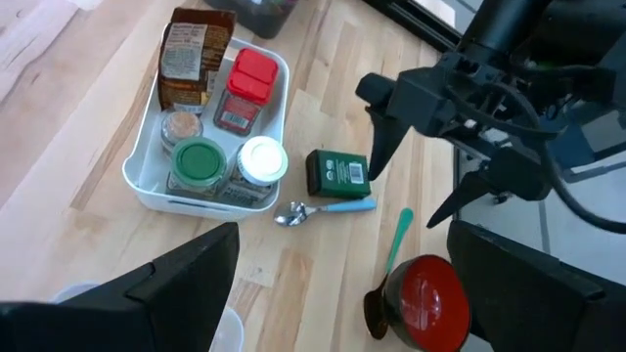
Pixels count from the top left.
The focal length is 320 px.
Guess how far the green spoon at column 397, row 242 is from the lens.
The green spoon at column 397, row 242 sits about 46.0 cm away.
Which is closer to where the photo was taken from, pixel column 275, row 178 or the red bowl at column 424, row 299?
Pixel column 275, row 178, I think.
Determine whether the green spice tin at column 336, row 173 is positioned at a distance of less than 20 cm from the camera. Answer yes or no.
no
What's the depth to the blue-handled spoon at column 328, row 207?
41.2 cm, roughly.
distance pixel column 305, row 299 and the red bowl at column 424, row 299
15.7 cm
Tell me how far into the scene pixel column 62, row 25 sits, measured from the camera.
Maybe 35.3 cm.
